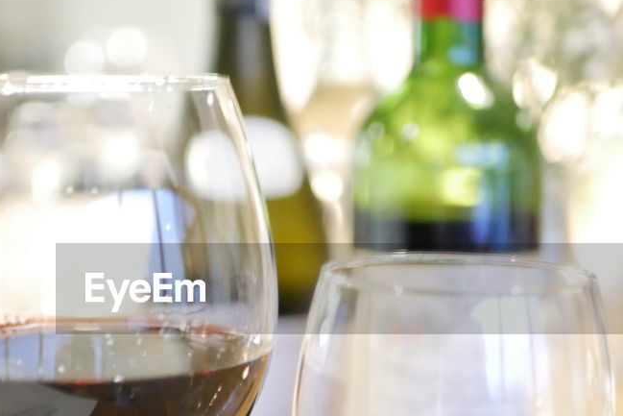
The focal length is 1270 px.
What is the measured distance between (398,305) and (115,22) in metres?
5.37

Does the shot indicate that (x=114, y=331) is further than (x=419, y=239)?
No

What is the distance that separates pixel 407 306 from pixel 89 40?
17.2ft

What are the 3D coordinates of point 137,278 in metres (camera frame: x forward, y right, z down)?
(0.45, -0.06, 0.02)

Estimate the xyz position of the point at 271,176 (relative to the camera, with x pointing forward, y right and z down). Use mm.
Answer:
(825, -26, -20)

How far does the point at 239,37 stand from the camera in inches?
31.1

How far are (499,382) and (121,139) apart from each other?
6.3 inches

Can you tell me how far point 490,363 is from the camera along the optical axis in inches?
16.3

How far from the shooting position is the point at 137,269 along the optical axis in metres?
0.45

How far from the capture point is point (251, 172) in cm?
49

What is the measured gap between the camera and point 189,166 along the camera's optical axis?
18.1 inches

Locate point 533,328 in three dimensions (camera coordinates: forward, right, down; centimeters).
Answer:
(42, 7, 4)

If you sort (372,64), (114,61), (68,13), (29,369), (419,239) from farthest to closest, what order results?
(68,13) → (114,61) → (372,64) → (419,239) → (29,369)

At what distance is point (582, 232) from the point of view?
1408 millimetres

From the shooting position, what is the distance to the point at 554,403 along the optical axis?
0.42 metres

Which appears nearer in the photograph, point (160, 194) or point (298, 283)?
point (160, 194)

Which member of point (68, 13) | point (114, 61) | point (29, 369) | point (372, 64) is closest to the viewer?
point (29, 369)

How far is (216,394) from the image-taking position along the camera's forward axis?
1.53 feet

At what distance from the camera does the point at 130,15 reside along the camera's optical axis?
18.5ft

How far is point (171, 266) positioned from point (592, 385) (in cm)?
15

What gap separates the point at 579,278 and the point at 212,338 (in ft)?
0.43

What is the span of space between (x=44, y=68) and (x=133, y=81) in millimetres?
5467

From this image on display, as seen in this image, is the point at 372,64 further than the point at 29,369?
Yes
